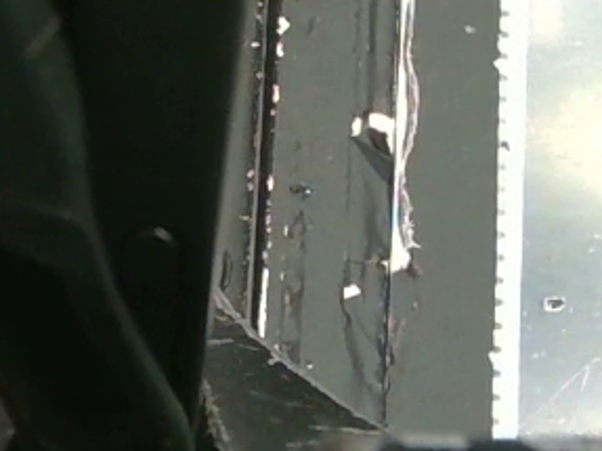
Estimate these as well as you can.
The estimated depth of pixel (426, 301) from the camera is 0.443 metres.
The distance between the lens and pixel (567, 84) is 0.476 metres.
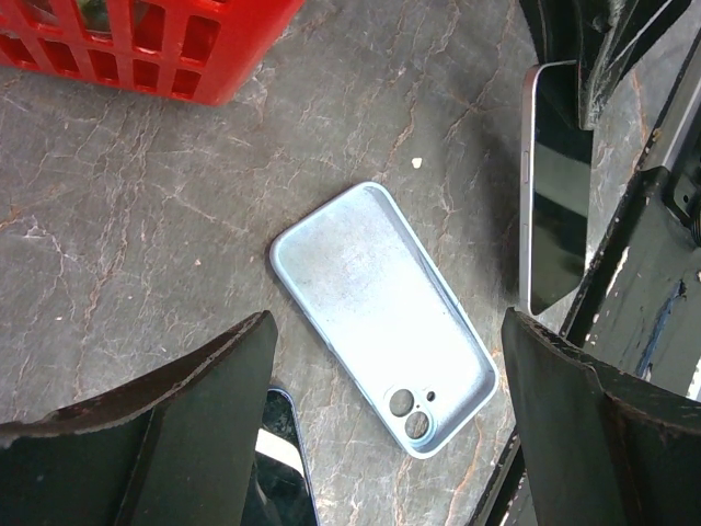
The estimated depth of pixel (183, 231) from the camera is 0.240 metres.
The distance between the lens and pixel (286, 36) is 0.261 metres.
